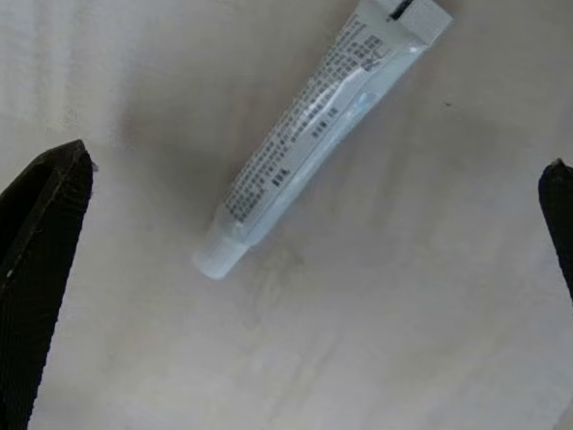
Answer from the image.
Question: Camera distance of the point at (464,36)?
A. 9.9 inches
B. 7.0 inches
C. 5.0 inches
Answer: C. 5.0 inches

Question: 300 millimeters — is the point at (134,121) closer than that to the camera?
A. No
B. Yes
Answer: B. Yes

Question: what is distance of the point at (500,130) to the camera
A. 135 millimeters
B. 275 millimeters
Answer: A. 135 millimeters

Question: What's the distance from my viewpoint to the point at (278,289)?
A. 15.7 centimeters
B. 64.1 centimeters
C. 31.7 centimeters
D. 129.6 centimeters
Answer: A. 15.7 centimeters

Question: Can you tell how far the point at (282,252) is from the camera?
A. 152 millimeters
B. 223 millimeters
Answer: A. 152 millimeters

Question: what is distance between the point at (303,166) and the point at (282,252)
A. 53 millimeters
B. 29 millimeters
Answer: B. 29 millimeters

